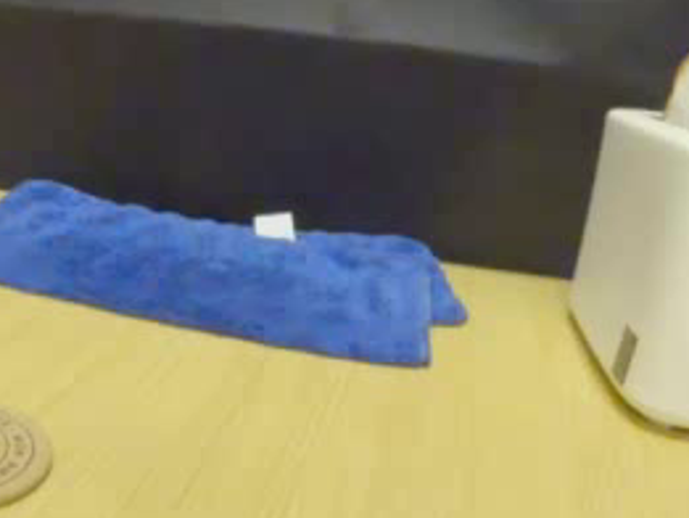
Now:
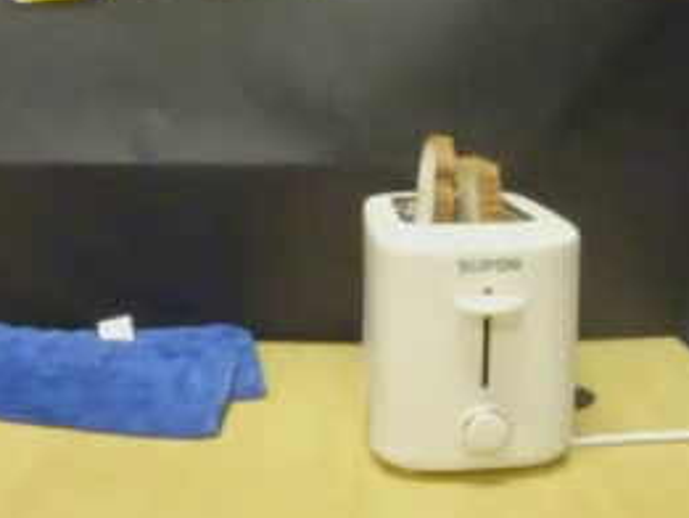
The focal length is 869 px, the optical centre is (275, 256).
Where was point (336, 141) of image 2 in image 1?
[573, 43]
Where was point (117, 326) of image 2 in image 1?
[277, 224]
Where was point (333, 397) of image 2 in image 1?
[542, 335]
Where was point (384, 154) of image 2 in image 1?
[626, 66]
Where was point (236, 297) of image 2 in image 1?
[419, 205]
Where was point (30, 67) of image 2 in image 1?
out of view
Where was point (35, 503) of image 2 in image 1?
[231, 425]
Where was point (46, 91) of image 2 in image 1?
out of view
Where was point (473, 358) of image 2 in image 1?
out of view
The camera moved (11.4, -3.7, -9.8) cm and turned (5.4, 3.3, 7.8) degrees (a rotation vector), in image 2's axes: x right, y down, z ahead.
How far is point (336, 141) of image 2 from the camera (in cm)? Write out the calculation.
Same point in image 1: (573, 43)
Lens distortion: too large to triangulate
Estimated depth ≈ 75.6 cm
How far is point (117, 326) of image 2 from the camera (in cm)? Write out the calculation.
Same point in image 1: (277, 224)
Lens distortion: too large to triangulate
Estimated depth ≈ 82.8 cm
